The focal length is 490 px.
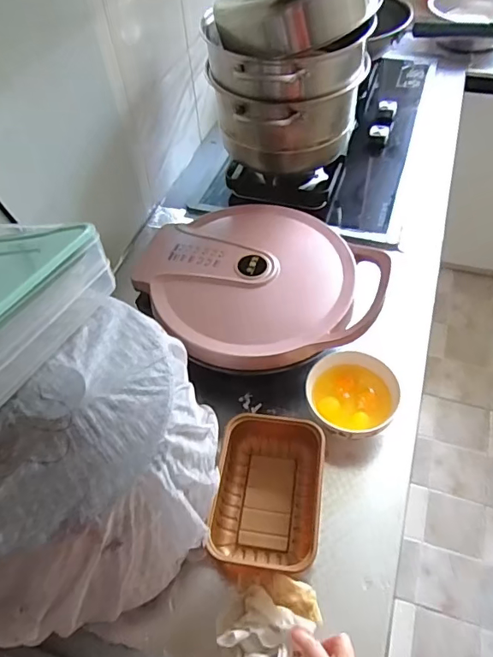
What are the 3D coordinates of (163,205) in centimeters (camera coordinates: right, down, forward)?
(-18.4, -27.3, 109.1)

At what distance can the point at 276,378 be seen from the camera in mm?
815

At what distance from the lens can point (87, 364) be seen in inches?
17.46

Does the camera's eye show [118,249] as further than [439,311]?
No

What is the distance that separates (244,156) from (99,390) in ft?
2.36

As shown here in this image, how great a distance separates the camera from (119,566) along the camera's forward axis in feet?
1.48

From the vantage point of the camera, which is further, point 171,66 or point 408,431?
point 171,66

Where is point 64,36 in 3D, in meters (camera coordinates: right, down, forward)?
(-0.250, -0.401, 0.675)

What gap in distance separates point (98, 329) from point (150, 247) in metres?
0.39

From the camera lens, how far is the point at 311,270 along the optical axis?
769 mm

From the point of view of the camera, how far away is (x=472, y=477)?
1.55 m

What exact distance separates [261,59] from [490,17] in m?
1.09

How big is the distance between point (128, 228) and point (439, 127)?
31.55 inches

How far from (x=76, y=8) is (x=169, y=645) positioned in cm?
85.7

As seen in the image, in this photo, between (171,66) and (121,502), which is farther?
(171,66)

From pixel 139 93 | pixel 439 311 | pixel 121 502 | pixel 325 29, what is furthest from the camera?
pixel 439 311

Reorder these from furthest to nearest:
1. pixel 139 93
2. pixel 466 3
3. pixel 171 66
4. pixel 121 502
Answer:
pixel 466 3, pixel 171 66, pixel 139 93, pixel 121 502

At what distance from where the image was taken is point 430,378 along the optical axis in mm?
1718

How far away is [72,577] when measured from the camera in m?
0.42

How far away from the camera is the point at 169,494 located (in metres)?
0.44

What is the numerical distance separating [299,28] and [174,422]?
0.68 meters

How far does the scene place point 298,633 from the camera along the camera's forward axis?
1.734ft

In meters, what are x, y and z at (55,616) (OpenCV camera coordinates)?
(-0.186, 0.281, 0.479)
